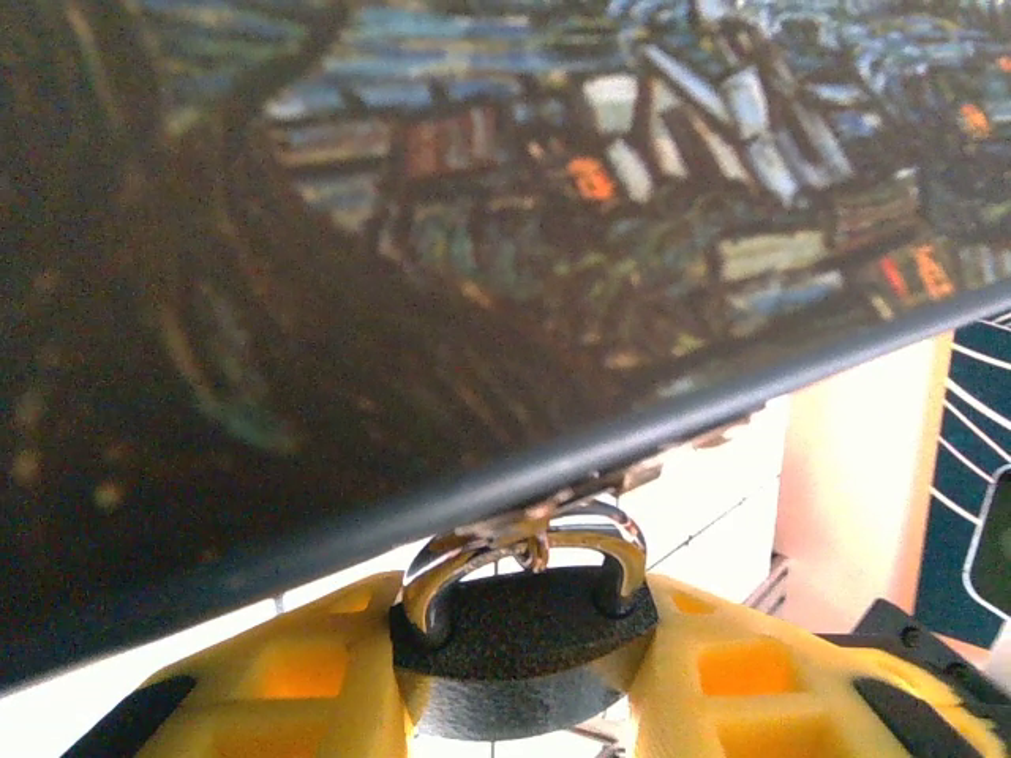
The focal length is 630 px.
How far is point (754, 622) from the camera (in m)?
0.07
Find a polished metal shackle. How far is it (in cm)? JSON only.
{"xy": [591, 525], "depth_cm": 6.9}
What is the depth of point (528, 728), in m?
0.07
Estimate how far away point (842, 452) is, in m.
0.58
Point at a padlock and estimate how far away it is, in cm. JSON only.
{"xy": [507, 656], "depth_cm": 6.8}
